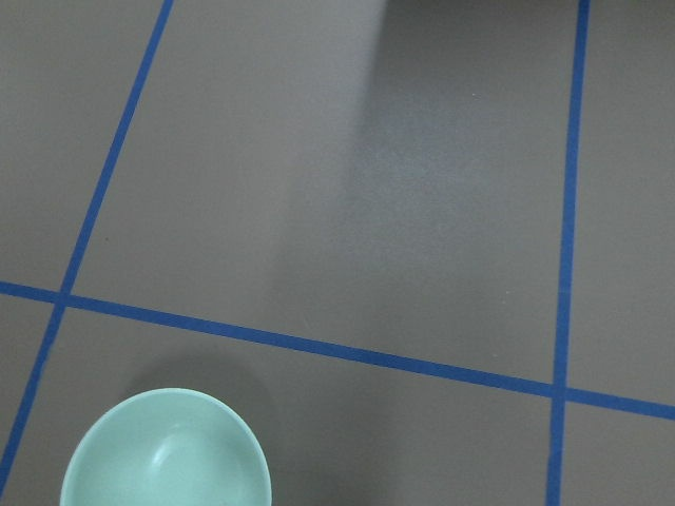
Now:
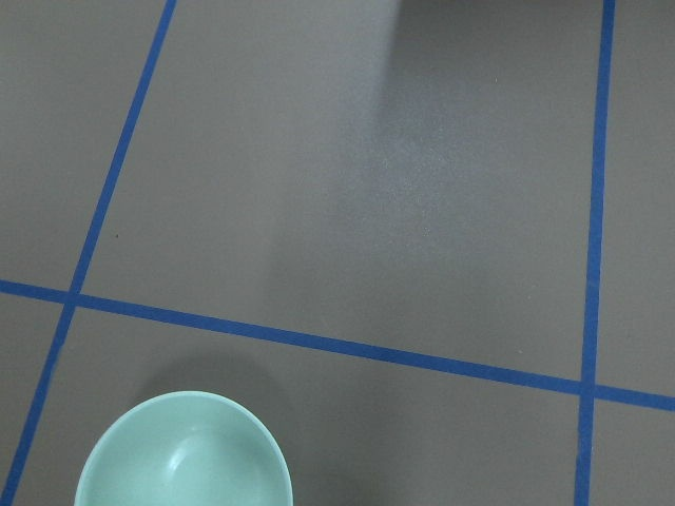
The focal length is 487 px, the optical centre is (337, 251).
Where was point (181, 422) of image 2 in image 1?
[166, 419]
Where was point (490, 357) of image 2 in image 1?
[465, 360]
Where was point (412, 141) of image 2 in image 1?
[394, 151]
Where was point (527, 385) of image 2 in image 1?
[500, 386]
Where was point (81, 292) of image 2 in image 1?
[72, 293]
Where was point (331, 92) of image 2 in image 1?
[317, 103]
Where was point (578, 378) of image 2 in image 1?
[550, 381]
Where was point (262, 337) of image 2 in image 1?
[245, 339]
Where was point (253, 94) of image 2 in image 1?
[242, 104]
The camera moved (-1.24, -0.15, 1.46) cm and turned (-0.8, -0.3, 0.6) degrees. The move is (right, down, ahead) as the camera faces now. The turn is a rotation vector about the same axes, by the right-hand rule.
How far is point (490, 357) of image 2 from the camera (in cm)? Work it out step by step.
Match in image 1: (465, 360)
Lens distortion: small
Corrected for the turn = (465, 360) rotated by (0.8, 0.3, -0.6) degrees = (468, 352)
Disparity in x = 468 − 490 = -22 px
Pixels from centre = 468 − 337 = 131 px
Depth = (focal length × move right − pixels from centre × move ahead) / disparity = (487 × (-1.24) − 131 × 1.46) / (-22) = (-603.88 − 191.26) / (-22) = -795.14 / (-22) = 36.1 cm
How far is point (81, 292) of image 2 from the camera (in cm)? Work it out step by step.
Match in image 1: (72, 293)
Lens distortion: small
Corrected for the turn = (72, 293) rotated by (0.8, 0.3, -0.6) degrees = (76, 289)
Disparity in x = 76 − 81 = -5 px, too small to triangulate
Estimated depth ≈ 39.2 cm
